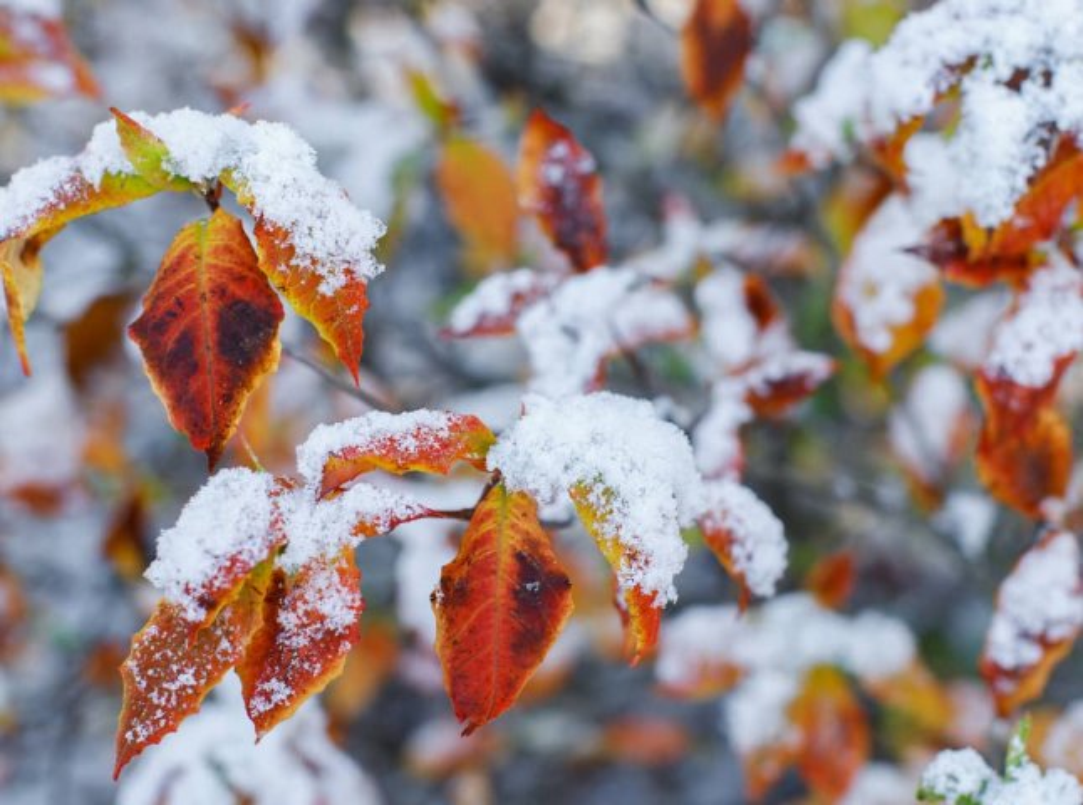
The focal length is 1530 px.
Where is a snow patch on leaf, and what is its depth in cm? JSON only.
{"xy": [611, 475], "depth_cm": 27.2}
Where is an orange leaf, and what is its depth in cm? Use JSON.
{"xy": [210, 331], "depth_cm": 27.1}
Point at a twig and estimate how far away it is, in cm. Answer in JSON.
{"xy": [334, 379], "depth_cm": 31.6}
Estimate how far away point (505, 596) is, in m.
0.271
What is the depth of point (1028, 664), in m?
0.350
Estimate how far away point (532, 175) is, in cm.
36.3
